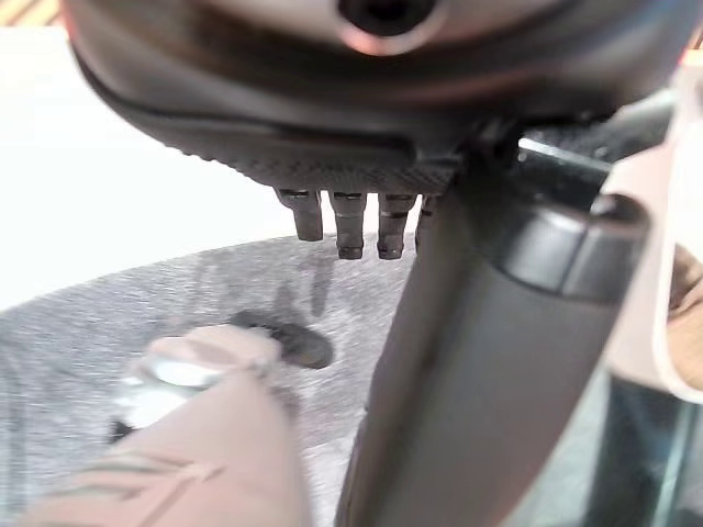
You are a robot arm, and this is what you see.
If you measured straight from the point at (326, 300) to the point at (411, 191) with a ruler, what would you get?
60.3 cm.

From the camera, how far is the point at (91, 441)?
55.7 cm.

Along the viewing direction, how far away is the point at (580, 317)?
5.6 cm.

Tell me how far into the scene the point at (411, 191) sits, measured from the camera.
7.5 cm.

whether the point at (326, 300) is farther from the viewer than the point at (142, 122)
Yes.

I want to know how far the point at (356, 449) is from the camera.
8.9 cm.

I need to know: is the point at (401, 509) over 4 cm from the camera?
Yes.

